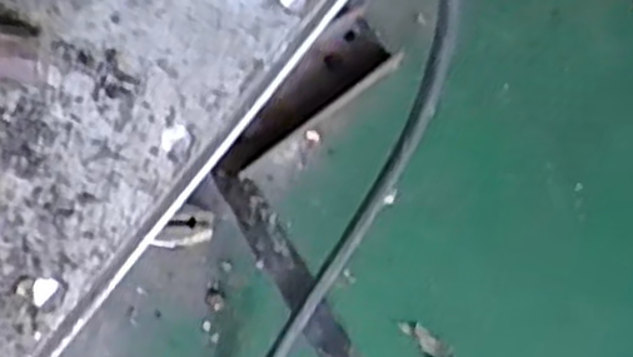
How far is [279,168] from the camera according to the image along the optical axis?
4.106 ft

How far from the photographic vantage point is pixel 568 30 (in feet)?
4.731

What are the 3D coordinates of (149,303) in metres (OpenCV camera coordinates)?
(-0.224, 0.168, 1.166)

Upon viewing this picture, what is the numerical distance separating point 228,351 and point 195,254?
136 mm

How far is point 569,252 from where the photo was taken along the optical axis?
4.597 ft

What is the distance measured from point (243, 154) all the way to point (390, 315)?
0.298m

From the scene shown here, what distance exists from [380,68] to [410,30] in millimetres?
66

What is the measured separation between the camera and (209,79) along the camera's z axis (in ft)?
2.218

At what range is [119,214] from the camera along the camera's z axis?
0.636 m

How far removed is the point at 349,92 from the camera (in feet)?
4.194

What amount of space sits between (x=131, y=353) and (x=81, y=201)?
1.844 feet

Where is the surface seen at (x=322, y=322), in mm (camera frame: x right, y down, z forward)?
(6, 195, 1210)

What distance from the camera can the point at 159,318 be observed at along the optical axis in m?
1.164

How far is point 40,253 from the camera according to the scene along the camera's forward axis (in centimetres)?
62.0

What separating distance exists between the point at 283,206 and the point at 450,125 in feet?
1.021

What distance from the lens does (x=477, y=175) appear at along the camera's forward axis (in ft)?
4.523

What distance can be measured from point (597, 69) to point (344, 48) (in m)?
0.412

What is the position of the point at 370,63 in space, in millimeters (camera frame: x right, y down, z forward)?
(74, -163, 1286)
